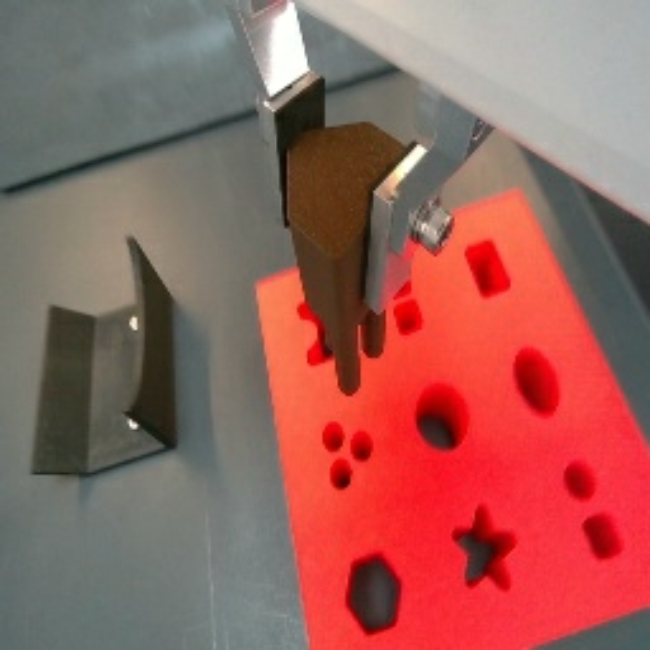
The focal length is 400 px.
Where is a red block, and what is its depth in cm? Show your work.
Pixel: (493, 417)
Opposite edges: (283, 455), (626, 402)
Apparent size = √((626 − 283)² + (455 − 402)²) = 347 px
True size ≈ 22.9 cm
Distance = focal length × true size ÷ apparent size = 400 × 22.9 ÷ 347 = 26.4 cm
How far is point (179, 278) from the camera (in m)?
0.400
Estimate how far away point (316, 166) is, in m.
0.132
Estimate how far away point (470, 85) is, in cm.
7.0
